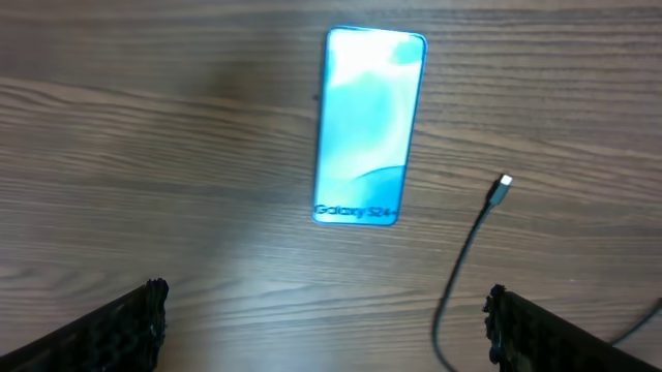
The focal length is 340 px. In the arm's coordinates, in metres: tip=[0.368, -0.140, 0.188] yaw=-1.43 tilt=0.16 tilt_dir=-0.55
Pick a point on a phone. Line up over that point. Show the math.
Phone: at (375, 57)
Spot straight below the gripper: (306, 151)
Offset right in the image ~ 0.053 m
Offset up in the image ~ 0.073 m
Image right, in the arm's axes = (cos(yaw), sin(yaw)) = (cos(-1.43), sin(-1.43)) = (0.140, -0.990)
Image up, in the arm's axes = (-sin(yaw), cos(yaw)) = (0.990, 0.140)
Move = offset right * image right + offset up * image up = 0.053 * (0.140, -0.990) + 0.073 * (0.990, 0.140) = (0.080, -0.042) m
New position = tip + move = (0.368, -0.140) + (0.080, -0.042) = (0.448, -0.182) m
Length of the move = sqrt(0.080**2 + (-0.042)**2) = 0.090 m
Lined up already (within 0.02 m)? 0.090 >= 0.02, so no
